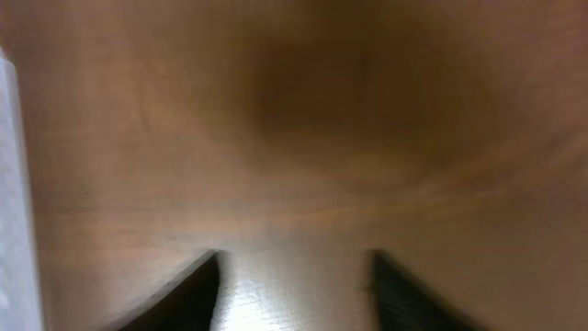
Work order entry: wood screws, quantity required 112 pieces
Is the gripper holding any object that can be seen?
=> No object can be seen held between the gripper's two tips.
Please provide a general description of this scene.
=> The photograph is a very blurry close view of a brown surface with uneven darker and lighter areas. Two dark, out-of-focus gripper tips enter from the bottom edge, with a pale bright patch between them. A light grey or whitish strip runs along the left edge.
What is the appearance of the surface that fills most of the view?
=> It is a blurry brown surface with darker and lighter patches.
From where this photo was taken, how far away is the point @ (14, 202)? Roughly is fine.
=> 17 centimetres
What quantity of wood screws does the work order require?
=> 112 pieces
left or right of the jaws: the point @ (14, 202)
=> left
